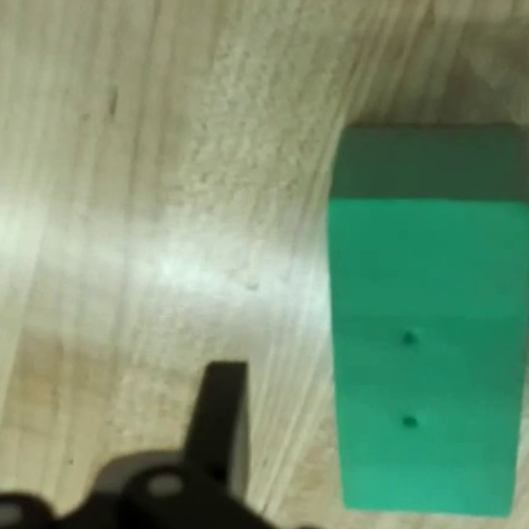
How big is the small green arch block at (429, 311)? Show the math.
True size ≈ 8.2 cm
Edge pixels: (429, 128), (429, 512)
Size in the image = 512 - 128 = 384 px
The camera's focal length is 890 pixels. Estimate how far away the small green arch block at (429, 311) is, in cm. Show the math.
Distance from the camera = focal length · true size / size in the image = 890 · 8.2 / 384 = 19.0 cm
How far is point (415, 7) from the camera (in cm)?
17.9
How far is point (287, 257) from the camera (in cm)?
21.1
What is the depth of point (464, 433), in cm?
18.4
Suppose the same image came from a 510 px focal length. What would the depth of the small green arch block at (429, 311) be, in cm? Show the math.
Distance from the camera = focal length · true size / size in the image = 510 · 8.2 / 384 = 10.9 cm
